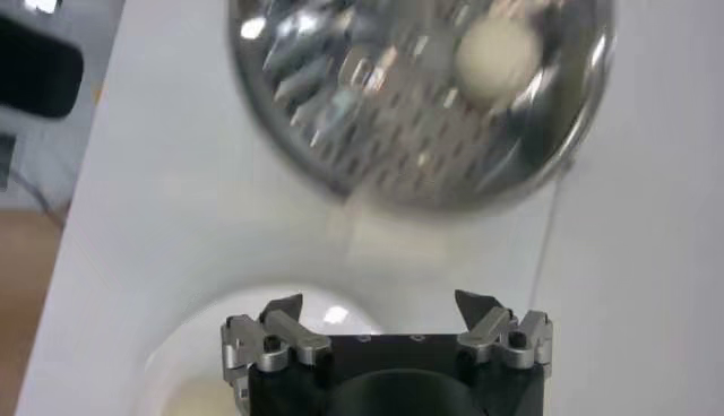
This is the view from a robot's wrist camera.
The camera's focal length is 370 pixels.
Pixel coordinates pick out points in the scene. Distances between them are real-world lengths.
[INFO] the spot at pixel x=638, y=267 distance from the spot at pixel x=114, y=210: 741 millimeters.
[INFO] camera range to the spot at pixel x=638, y=267: 595 millimeters.
[INFO] camera depth of the spot at pixel x=66, y=87: 790 millimeters.
